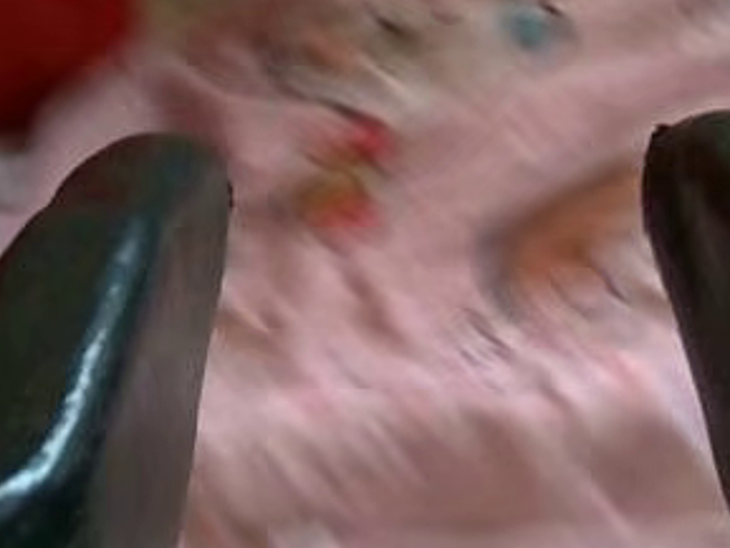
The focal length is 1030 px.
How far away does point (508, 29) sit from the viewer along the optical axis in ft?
2.35

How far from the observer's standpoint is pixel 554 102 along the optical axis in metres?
0.64

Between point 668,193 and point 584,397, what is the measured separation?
33.2cm

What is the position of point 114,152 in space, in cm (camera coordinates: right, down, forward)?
(-2.2, -1.1, 9.0)

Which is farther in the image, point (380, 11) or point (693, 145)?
point (380, 11)

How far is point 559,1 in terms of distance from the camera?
0.75 meters

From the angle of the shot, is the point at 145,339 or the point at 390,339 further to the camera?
the point at 390,339

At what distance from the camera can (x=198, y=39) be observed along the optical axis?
79.9cm

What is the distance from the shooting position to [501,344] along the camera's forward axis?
47.3 cm

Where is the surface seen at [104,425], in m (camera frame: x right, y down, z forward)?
(-0.015, 0.009, 0.063)

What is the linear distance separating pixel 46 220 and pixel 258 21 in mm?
733

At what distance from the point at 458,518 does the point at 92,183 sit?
13.38 inches

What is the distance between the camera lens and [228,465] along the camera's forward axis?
0.40 metres

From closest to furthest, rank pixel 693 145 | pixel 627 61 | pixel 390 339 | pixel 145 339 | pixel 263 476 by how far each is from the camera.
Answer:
1. pixel 145 339
2. pixel 693 145
3. pixel 263 476
4. pixel 390 339
5. pixel 627 61

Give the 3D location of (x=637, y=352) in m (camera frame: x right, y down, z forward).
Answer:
(0.119, 0.034, 0.445)

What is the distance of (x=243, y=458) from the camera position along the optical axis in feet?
1.33

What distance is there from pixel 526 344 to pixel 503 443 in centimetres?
7.0

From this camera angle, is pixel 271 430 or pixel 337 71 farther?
pixel 337 71

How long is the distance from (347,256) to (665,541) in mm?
230

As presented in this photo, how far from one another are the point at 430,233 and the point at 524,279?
59 mm

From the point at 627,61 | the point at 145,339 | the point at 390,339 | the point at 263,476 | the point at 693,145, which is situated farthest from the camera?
the point at 627,61

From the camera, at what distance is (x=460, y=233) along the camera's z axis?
57.4 cm

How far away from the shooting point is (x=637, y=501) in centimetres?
40.9
